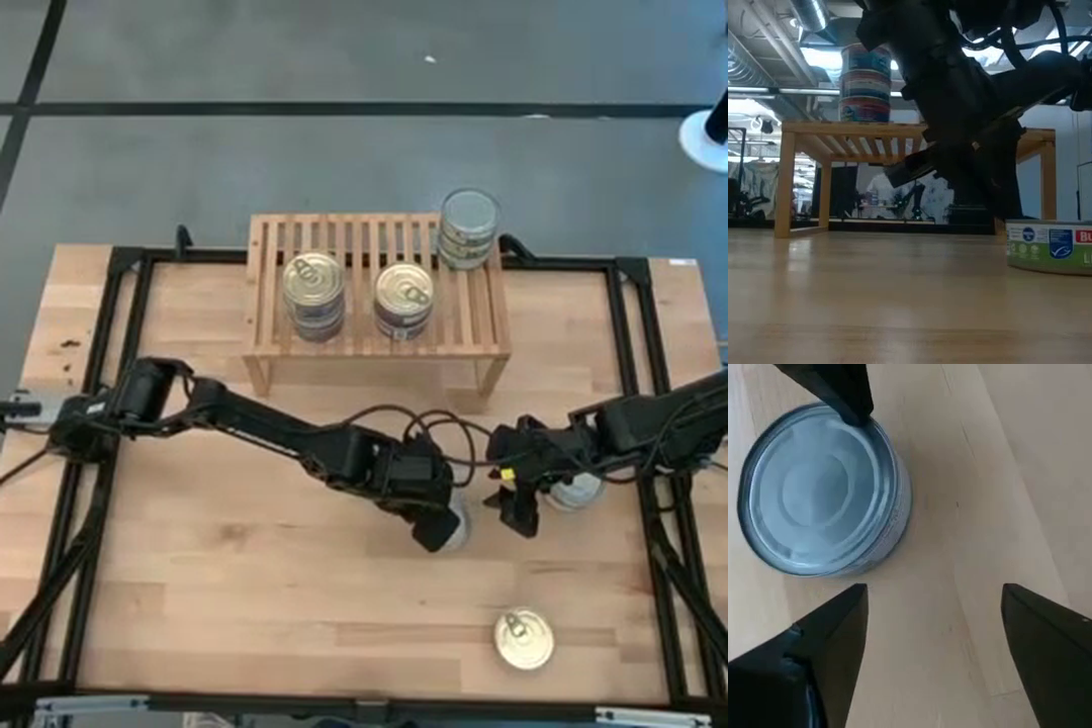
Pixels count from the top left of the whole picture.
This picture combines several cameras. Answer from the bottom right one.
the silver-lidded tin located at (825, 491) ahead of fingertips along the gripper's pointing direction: 76 millimeters
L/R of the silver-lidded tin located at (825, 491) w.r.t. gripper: left
